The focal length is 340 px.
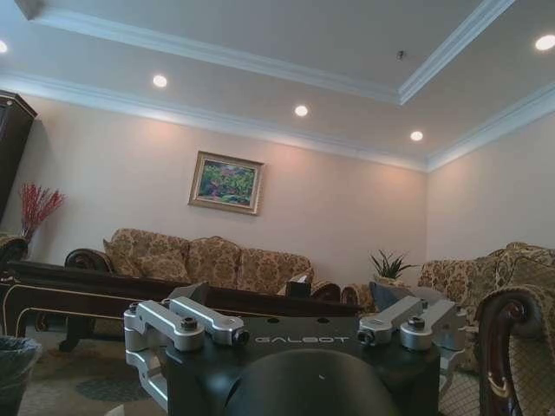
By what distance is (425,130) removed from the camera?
4008mm

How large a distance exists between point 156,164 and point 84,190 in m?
0.82

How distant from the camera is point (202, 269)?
3499 millimetres

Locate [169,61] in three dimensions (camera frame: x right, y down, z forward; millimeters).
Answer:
(-1023, -1475, 3317)

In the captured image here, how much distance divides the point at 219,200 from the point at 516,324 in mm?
3169

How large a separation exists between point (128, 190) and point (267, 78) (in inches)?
77.70

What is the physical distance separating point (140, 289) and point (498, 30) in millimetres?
2985

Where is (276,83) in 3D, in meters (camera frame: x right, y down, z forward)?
(0.024, -1.303, 3.466)

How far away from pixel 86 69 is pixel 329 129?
111.58 inches

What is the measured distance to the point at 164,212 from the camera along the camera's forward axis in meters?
3.87

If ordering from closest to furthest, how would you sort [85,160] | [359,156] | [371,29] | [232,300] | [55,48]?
1. [232,300]
2. [371,29]
3. [55,48]
4. [85,160]
5. [359,156]

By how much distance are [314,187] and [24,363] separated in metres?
3.58

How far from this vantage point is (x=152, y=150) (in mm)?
3998

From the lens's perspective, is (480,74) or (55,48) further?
(55,48)

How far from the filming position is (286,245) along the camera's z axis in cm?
405.6

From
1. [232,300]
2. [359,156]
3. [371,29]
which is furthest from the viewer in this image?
[359,156]

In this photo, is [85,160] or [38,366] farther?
[85,160]

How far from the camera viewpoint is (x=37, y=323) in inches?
105.02

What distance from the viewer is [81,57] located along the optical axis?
11.281ft

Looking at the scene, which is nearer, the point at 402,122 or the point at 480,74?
the point at 480,74

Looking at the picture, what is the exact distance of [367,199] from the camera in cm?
439.5

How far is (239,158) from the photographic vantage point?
4.18m

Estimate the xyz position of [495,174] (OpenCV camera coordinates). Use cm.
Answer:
(229.3, -37.9, 349.1)
